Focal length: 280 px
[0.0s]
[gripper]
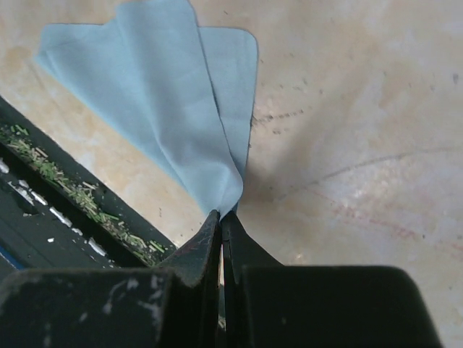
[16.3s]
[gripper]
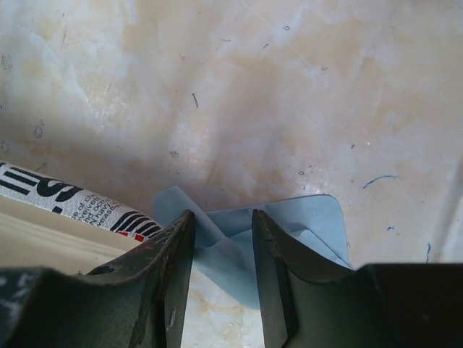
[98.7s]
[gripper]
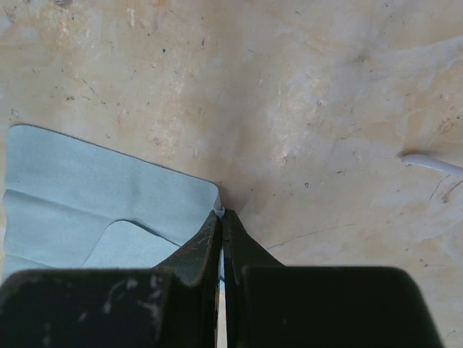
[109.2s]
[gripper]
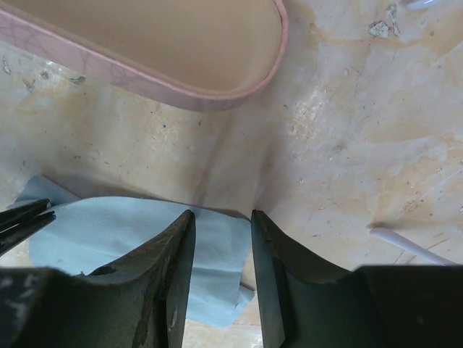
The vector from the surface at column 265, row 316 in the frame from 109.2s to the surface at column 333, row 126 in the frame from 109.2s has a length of 8 centimeters.
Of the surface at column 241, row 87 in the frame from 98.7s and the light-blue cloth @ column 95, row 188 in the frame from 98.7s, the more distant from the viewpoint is the light-blue cloth @ column 95, row 188 in the frame from 98.7s.
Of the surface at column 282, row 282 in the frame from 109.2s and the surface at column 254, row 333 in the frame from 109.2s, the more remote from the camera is the surface at column 254, row 333 in the frame from 109.2s.
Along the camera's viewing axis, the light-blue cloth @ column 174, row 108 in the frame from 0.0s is 15 centimeters out.
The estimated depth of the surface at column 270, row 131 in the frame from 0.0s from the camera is 14 centimeters.
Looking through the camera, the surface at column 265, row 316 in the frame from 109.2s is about 10 centimeters away.
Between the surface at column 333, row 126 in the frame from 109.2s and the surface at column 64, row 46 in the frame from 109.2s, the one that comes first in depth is the surface at column 64, row 46 in the frame from 109.2s.
